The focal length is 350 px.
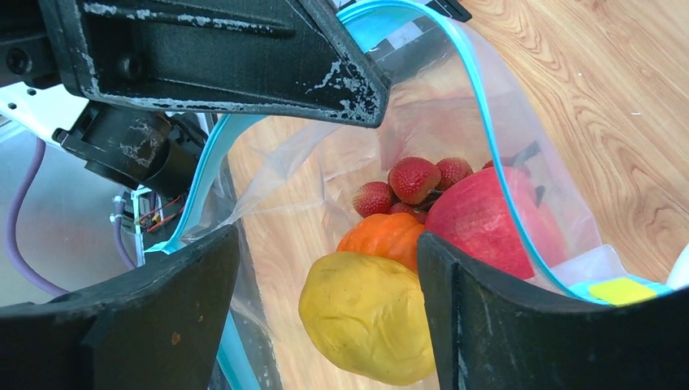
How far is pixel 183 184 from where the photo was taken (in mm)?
412

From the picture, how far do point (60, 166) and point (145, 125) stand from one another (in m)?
0.320

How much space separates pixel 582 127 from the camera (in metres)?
0.334

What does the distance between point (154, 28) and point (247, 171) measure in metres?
0.341

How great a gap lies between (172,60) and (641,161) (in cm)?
38.1

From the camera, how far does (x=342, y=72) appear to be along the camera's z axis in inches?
3.81

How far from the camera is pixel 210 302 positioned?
116 millimetres

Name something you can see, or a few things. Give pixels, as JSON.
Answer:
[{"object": "orange tangerine", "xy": [386, 236]}, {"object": "yellow lemon", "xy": [366, 318]}, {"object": "yellow slider", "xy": [622, 290]}]

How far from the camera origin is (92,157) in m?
0.308

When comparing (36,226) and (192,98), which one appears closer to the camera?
(192,98)

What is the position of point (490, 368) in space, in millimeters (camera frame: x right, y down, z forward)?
(32, 37, 74)

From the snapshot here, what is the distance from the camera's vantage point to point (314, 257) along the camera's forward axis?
1.195 feet

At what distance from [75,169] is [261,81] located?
56.8cm

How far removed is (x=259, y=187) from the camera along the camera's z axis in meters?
0.404

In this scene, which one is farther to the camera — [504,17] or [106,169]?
[504,17]

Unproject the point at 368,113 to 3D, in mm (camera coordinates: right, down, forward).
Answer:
(8, -24, 103)

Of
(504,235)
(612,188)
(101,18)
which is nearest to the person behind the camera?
(101,18)

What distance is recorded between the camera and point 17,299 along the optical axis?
46.0 centimetres
